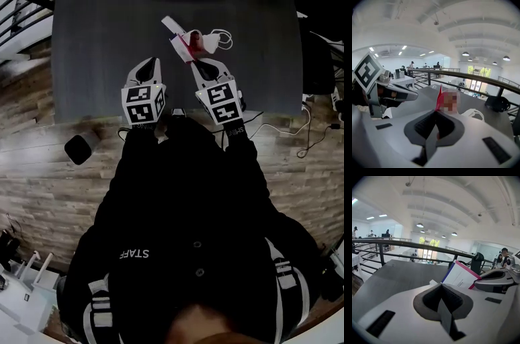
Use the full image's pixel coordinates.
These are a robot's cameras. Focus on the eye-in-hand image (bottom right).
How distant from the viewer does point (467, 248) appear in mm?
3920

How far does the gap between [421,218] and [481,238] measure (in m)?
5.582

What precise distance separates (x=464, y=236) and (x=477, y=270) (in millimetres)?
4553

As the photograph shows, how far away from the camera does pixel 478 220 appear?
231.6 cm

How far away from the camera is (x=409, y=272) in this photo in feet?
1.584

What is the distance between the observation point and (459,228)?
4568mm

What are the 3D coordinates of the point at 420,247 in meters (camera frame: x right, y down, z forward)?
(-0.247, -0.189, 0.744)

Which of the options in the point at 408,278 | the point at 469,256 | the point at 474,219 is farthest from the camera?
the point at 474,219

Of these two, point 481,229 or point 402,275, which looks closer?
point 402,275

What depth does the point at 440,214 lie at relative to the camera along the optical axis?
3111 millimetres

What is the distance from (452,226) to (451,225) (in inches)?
7.83

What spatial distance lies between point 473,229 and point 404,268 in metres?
5.168

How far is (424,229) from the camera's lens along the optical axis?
17.601 feet

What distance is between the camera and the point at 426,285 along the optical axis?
383mm

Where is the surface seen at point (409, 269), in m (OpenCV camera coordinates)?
(-0.300, 0.108, 0.524)

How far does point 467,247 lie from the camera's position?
3953mm

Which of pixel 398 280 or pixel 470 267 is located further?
pixel 470 267
